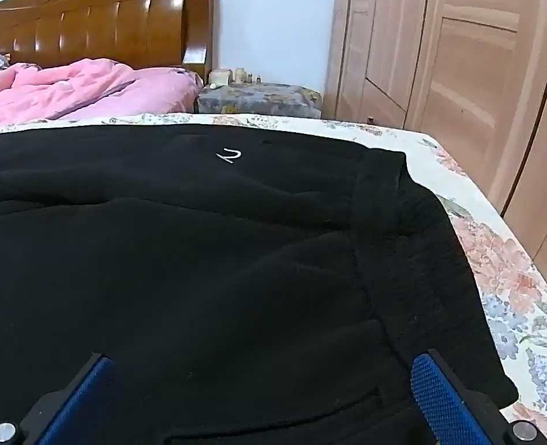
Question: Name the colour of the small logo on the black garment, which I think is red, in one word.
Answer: White

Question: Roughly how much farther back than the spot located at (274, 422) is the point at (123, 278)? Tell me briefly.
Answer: Just about 3.0 inches.

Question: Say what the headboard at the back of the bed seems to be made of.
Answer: Polished brown wood

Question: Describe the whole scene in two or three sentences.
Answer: A black garment with a small white mark is spread out on a bed covered with a floral sheet. Behind it are a pink blanket, a brown headboard and a bedside surface with a few small items, with pale wooden cabinet doors on the right. Two blue gripper fingers reach in from the bottom corners.

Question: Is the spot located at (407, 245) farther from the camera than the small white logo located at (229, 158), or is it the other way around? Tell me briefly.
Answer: The small white logo is farther.

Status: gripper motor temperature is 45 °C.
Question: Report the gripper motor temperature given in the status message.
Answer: The gripper motor temperature is 45 °C.

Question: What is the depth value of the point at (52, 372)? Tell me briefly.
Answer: 6.6 inches or so.

